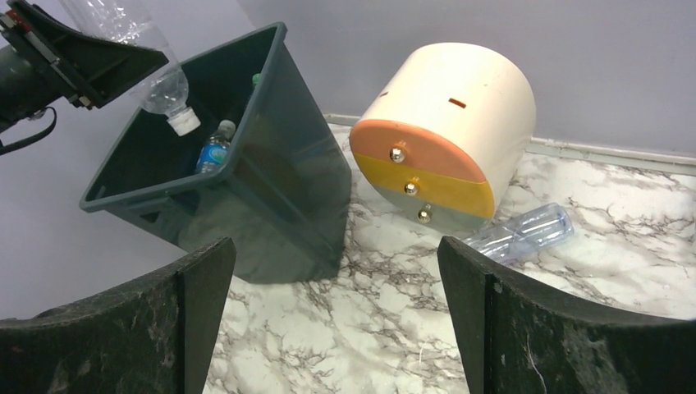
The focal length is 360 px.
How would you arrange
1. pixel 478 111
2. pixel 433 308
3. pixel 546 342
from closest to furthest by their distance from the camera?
pixel 546 342, pixel 478 111, pixel 433 308

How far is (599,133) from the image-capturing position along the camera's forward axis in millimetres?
576

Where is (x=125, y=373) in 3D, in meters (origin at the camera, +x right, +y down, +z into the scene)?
(-0.049, 0.038, 0.076)

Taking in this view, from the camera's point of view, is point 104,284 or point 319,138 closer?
point 319,138

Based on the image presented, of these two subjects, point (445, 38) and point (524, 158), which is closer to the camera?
point (445, 38)

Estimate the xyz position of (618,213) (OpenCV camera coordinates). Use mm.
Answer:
(397, 20, 521)

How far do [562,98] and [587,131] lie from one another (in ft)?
0.257

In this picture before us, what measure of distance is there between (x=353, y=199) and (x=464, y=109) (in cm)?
35.8

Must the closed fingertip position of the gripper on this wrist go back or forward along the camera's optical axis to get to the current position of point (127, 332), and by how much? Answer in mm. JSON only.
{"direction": "back", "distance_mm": 72}

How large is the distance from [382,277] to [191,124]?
38.5 centimetres

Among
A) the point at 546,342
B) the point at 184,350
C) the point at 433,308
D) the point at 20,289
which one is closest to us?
the point at 546,342

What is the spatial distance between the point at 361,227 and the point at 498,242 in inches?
9.96

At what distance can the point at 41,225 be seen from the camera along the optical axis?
24.01 inches

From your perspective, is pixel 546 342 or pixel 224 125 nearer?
pixel 546 342

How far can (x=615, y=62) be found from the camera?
0.472 m

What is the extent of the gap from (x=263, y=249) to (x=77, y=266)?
1.289ft

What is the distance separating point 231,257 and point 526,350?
11.2 centimetres

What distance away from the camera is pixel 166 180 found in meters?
0.614

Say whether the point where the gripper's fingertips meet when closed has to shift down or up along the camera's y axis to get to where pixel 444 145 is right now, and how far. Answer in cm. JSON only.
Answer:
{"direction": "up", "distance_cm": 8.2}

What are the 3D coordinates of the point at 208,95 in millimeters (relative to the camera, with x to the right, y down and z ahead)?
(-274, -200, 681)

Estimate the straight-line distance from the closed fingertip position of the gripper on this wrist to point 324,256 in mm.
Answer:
462

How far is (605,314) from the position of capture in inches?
2.68

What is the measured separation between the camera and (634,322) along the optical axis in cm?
5.8

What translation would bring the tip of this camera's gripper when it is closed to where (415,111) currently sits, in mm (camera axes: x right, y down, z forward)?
(88, -129, 296)

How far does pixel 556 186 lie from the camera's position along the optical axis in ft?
1.914

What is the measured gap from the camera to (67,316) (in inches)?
2.76

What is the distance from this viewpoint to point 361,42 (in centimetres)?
68.8
